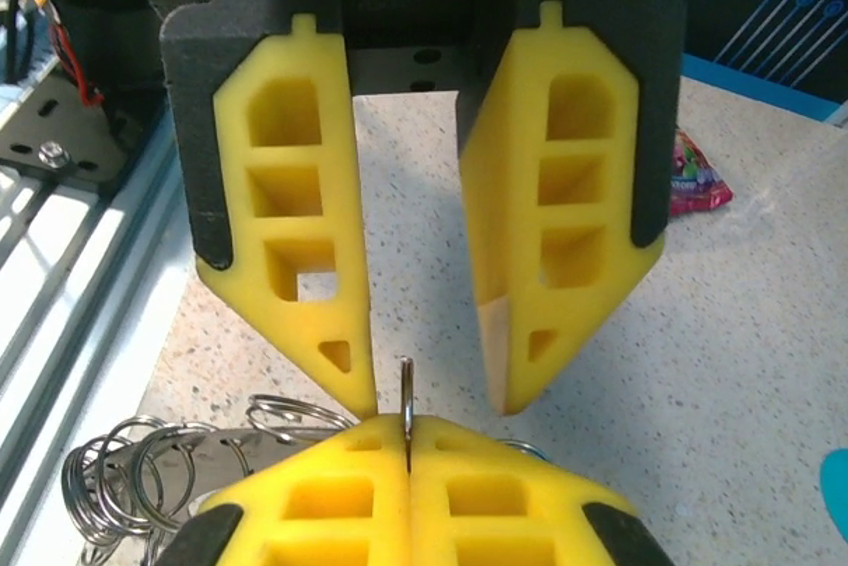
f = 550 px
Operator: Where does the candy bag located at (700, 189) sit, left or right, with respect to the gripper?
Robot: Right
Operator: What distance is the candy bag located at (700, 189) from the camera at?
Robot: About 43.7 cm
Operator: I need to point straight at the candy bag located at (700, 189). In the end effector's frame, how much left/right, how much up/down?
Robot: Right: 23.6 cm, then down: 8.5 cm
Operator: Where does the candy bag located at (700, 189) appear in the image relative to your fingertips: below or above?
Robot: Above
